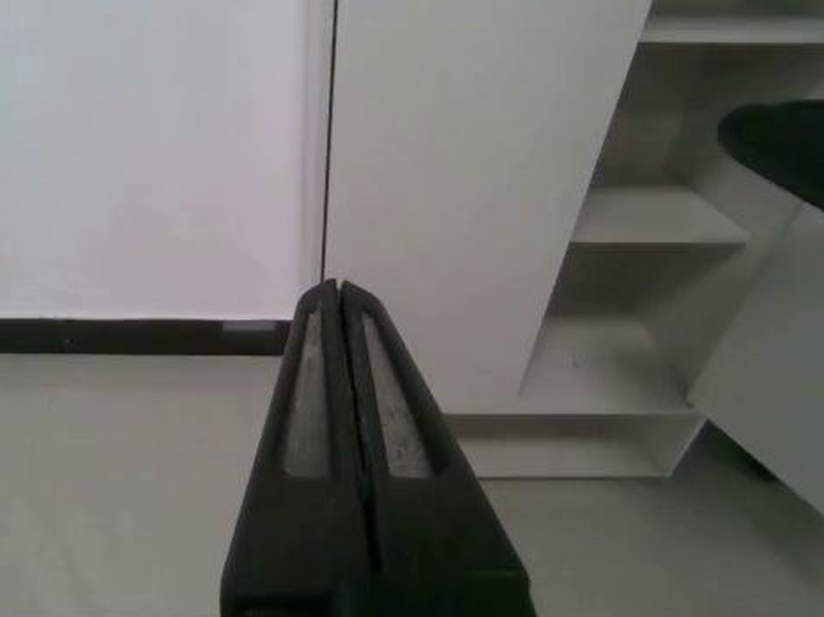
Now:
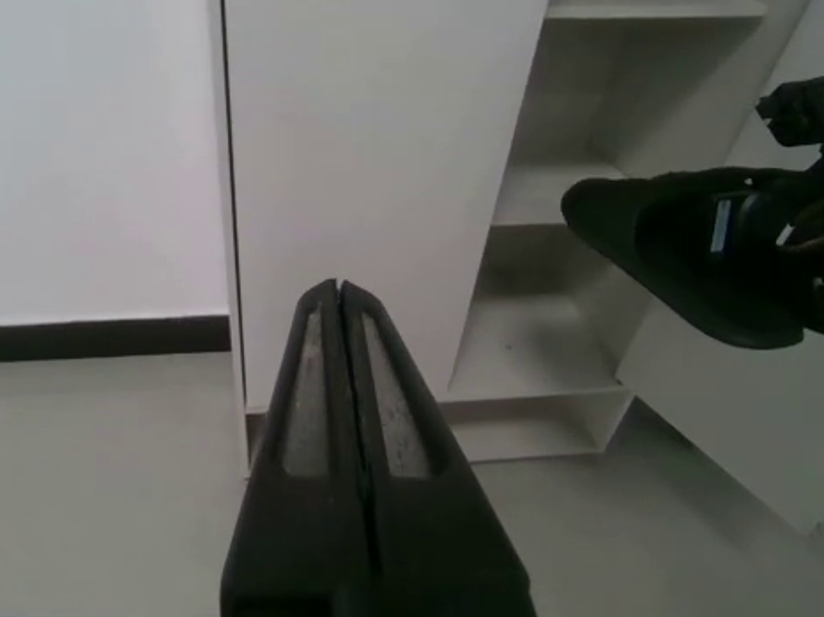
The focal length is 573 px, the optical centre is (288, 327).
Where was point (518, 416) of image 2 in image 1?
[582, 435]
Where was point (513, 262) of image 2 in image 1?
[587, 282]
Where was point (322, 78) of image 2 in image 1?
[419, 95]
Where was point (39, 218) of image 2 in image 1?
[128, 219]
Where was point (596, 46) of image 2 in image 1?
[681, 70]
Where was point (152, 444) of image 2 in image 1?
[220, 439]
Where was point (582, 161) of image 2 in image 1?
[662, 184]
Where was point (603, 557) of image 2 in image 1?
[668, 583]
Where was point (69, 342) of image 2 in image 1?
[145, 337]
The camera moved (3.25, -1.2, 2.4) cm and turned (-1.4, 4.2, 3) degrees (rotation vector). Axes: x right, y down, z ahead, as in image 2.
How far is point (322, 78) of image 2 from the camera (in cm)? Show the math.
Match in image 1: (419, 95)
Lens distortion: small
Without the rotation = (419, 95) rotated by (1.4, -4.2, -3) degrees = (364, 76)
Shift in x = 364 − 322 = 42 px
Pixels from centre = 364 − 288 = 76 px
Depth = (focal length × move right − pixels from centre × move ahead) / shift = (573 × 3.25 − 76 × 2.4) / 42 = (1862.25 − 182.4) / 42 = 1679.85 / 42 = 40.0 cm
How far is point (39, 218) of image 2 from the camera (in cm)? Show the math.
Match in image 1: (128, 219)
Lens distortion: small
Without the rotation = (128, 219) rotated by (1.4, -4.2, -3) degrees = (75, 212)
Shift in x = 75 − 39 = 36 px
Pixels from centre = 75 − 288 = -213 px
Depth = (focal length × move right − pixels from centre × move ahead) / shift = (573 × 3.25 − (-213) × 2.4) / 36 = (1862.25 − (-511.2)) / 36 = 2373.45 / 36 = 65.9 cm
